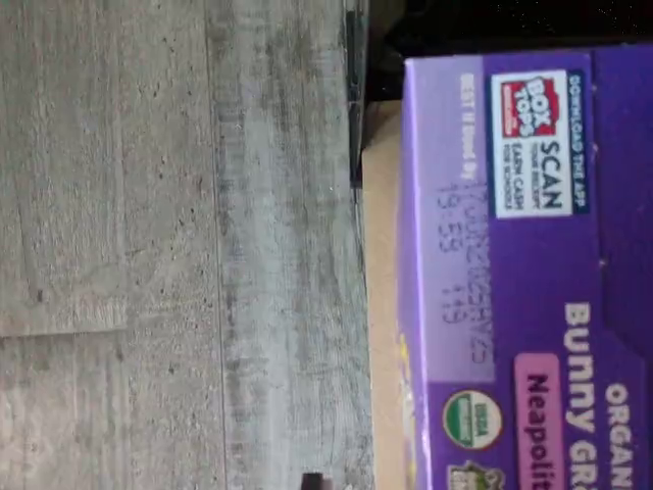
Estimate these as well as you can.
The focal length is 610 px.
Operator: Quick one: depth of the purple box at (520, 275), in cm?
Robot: Roughly 10.6cm from the viewpoint.
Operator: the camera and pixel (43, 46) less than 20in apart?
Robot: yes
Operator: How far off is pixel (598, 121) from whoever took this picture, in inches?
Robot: 4.1in or so.
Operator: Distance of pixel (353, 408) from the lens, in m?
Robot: 0.376m or so.
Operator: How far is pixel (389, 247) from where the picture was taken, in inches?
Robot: It's roughly 12.0in from the lens.
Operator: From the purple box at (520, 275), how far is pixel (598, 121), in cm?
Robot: They're about 2.9cm apart.
